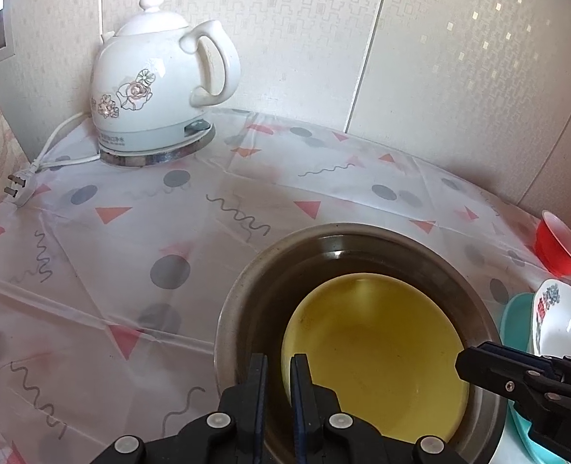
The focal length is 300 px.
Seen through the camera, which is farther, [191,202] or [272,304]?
[191,202]

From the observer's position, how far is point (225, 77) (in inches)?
10.00

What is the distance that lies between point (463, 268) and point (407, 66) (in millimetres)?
291

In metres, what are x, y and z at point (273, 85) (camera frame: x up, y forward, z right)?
(0.219, 0.402, -0.016)

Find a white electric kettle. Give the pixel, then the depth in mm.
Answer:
[153, 82], 247 mm

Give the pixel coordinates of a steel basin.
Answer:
(250, 295)

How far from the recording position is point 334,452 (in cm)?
6.1

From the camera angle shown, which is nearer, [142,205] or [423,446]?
[423,446]

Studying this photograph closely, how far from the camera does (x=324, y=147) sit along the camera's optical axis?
0.385 meters

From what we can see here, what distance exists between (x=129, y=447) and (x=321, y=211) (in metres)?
0.254

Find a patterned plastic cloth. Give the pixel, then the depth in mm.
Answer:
(86, 256), 203 mm

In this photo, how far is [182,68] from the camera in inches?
10.11

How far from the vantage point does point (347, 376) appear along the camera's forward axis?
0.523 feet

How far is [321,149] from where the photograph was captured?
0.379 m

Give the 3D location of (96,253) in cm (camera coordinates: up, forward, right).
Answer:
(-1.1, 20.8, -15.4)

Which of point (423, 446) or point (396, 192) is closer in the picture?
point (423, 446)

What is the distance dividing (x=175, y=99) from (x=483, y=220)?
41.1 centimetres

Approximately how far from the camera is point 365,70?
14.63 inches

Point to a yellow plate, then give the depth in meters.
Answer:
[376, 358], 0.169 meters

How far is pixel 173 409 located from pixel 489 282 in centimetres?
31.4

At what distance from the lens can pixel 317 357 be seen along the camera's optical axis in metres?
0.161
